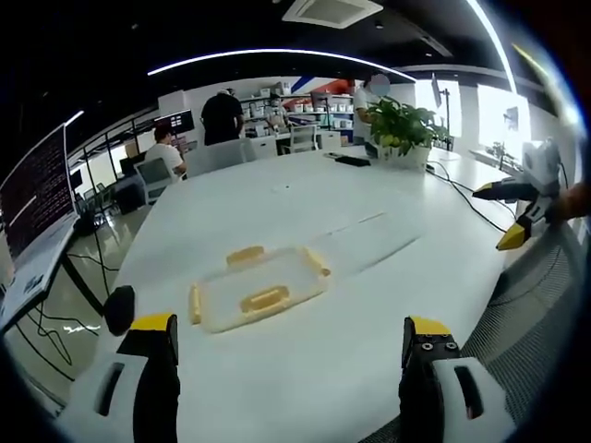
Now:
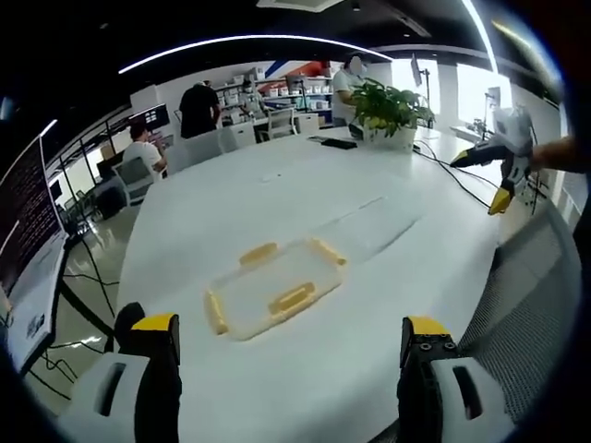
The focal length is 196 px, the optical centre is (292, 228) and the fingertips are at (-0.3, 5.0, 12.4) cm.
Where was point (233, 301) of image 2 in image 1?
[213, 296]
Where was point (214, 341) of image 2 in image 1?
[189, 330]
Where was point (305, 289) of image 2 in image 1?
[278, 291]
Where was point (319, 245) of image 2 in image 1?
[307, 255]
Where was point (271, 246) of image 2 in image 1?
[257, 250]
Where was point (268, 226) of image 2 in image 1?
[265, 231]
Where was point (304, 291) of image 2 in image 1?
[277, 293]
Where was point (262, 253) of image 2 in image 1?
[248, 255]
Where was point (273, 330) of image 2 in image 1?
[246, 328]
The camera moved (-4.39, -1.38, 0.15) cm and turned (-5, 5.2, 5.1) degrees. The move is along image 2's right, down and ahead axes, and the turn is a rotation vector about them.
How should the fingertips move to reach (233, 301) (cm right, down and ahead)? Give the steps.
Same point in image 1: (213, 296)
Lens distortion: small
Corrected for the turn = (213, 296) rotated by (5, -5.2, -5.1) degrees = (200, 287)
Disparity in x = 200 - 233 = -33 px
Pixels from centre = 200 - 292 = -92 px
Depth = (focal length * move right - pixels from centre * move ahead) / disparity = (196 * (-4.39) - (-92) * 0.15) / (-33) = (-860.44 - (-13.8)) / (-33) = -846.64 / (-33) = 25.7 cm
Right of the camera ~ -8.4 cm
Down from the camera ~ 10.5 cm
Offset = (right, down, depth) - fingertips = (-8.4, 10.5, 25.7) - (-0.3, 5.0, 12.4) = (-8.1, 5.5, 13.3) cm
Between the fingers? no
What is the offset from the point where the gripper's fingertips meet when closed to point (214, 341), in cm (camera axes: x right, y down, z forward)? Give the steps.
Same point in image 1: (189, 330)
Lens distortion: too large to triangulate
Depth by eye ~ 20.1 cm
Right of the camera ~ -9.7 cm
Down from the camera ~ 14.1 cm
Offset = (right, down, depth) - fingertips = (-9.7, 14.1, 20.1) - (-0.3, 5.0, 12.4) = (-9.4, 9.1, 7.7) cm
Between the fingers? no
